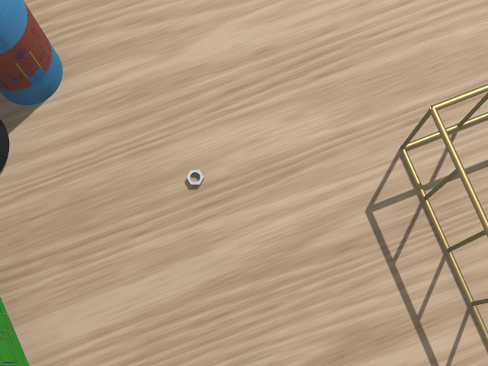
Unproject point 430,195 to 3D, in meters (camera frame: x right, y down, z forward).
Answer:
(0.153, 0.010, 0.645)

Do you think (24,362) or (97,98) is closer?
(24,362)

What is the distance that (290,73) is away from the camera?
69.4 centimetres

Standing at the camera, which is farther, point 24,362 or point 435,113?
point 24,362

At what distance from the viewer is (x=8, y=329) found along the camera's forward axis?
63.0cm

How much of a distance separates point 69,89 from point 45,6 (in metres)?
0.082

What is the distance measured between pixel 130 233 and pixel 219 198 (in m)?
0.081

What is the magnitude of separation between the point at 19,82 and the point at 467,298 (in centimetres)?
40.6

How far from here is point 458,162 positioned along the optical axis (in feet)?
1.821

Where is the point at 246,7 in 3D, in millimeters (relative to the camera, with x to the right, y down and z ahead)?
(2, -158, 707)

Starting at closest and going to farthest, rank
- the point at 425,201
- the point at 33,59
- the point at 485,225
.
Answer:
the point at 485,225, the point at 33,59, the point at 425,201

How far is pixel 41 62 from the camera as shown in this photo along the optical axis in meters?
0.634

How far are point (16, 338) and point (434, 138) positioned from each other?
1.272 ft

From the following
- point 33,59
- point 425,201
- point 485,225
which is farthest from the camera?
point 425,201

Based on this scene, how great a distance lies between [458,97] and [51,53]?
0.330 meters

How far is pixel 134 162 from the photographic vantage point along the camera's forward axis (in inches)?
26.67

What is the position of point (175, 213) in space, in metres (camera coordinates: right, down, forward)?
(-0.058, 0.026, 0.668)

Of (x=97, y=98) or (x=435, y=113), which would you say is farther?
(x=97, y=98)

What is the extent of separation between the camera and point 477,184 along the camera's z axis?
673 millimetres

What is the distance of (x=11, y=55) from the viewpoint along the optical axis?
58.7 cm

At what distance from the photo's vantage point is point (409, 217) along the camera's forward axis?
26.26 inches

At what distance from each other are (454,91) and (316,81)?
0.121 metres

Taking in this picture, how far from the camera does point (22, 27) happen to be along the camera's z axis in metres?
0.575
